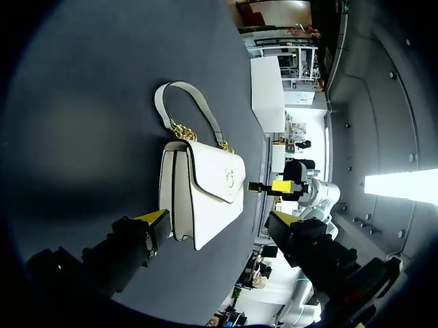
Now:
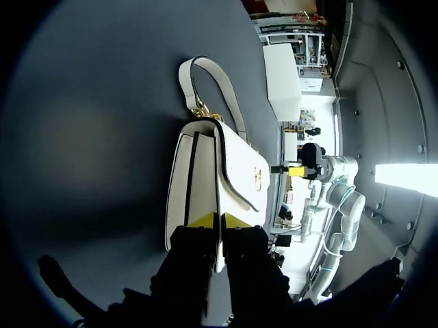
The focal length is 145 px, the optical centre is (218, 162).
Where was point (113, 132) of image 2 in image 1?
[104, 126]
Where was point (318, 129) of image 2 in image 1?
[308, 142]
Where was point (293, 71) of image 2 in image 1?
[278, 83]
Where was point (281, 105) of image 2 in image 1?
[266, 116]
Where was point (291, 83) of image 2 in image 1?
[275, 95]
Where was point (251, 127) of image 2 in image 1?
[230, 135]
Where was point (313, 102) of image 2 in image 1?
[305, 115]
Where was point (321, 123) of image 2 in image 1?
[312, 136]
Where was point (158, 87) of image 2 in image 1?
[140, 95]
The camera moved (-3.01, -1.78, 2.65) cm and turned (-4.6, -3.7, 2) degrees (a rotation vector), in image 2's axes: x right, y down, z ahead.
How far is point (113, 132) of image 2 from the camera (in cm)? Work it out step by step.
Same point in image 1: (104, 126)
Lens distortion: too large to triangulate
Estimated depth ≈ 8.2 cm
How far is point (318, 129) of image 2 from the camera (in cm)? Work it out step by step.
Same point in image 1: (308, 142)
Lens distortion: too large to triangulate
Estimated depth ≈ 407.3 cm
